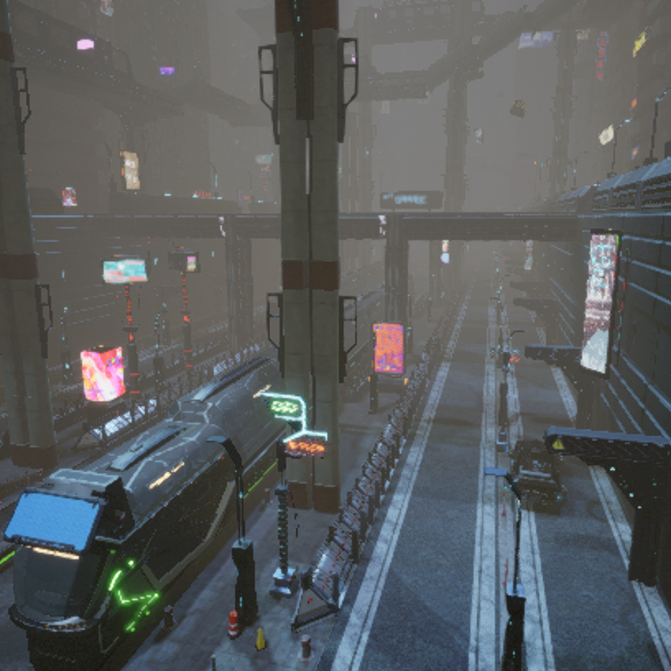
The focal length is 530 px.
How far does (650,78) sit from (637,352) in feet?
162

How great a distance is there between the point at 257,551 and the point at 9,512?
444 inches

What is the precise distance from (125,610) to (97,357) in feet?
112

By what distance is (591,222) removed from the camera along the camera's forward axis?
100.0 feet

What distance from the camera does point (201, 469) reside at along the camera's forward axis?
18.2m

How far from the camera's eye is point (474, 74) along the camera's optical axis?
6997 cm

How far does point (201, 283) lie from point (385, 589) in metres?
51.9

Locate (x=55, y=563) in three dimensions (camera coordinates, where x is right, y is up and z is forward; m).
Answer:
(-7.83, -6.35, 15.31)

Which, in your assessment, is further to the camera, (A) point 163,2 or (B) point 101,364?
(A) point 163,2

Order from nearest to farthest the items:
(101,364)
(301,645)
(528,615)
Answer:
1. (301,645)
2. (528,615)
3. (101,364)

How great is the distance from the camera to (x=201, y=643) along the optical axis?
50.2 ft

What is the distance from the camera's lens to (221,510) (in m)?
19.6

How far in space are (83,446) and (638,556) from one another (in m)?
25.3

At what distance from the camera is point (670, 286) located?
54.3 feet

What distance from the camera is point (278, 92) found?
732 inches

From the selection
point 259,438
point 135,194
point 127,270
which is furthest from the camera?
point 135,194

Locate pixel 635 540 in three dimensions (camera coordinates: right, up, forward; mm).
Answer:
(9799, -6621, 17088)

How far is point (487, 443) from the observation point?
91.8ft

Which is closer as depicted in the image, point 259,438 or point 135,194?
point 259,438

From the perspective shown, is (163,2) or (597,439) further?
(163,2)

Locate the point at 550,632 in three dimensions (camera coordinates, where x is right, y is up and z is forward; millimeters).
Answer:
(6238, -8543, 15374)

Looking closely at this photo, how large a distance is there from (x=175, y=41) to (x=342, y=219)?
50.5 m

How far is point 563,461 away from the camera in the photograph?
2507 cm
